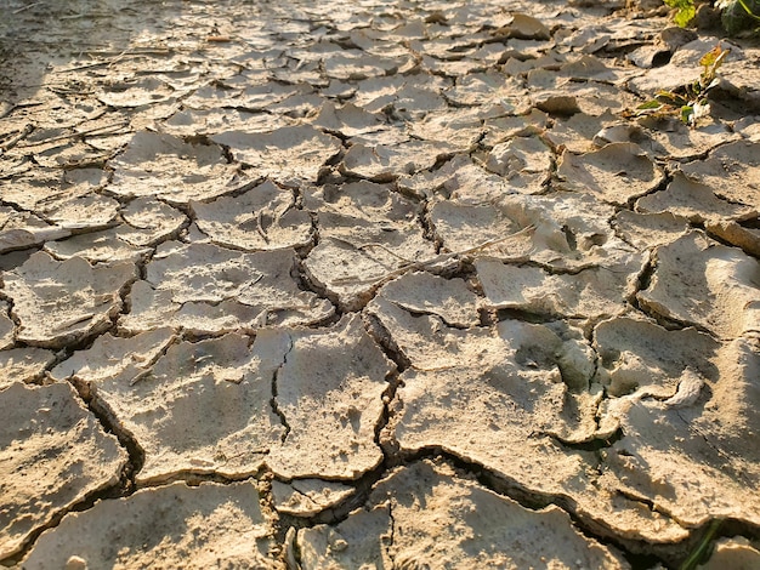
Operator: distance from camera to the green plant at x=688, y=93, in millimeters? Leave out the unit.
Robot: 996
